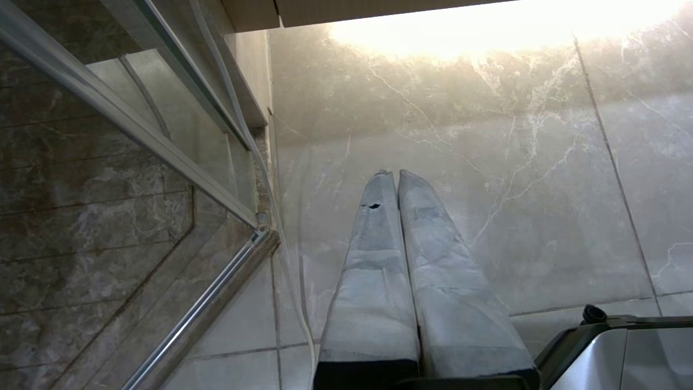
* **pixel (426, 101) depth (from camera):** 696 mm
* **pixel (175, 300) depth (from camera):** 552 mm
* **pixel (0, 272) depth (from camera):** 579 mm
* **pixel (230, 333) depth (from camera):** 571 mm
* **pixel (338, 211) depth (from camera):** 642 mm
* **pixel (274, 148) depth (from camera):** 663 mm
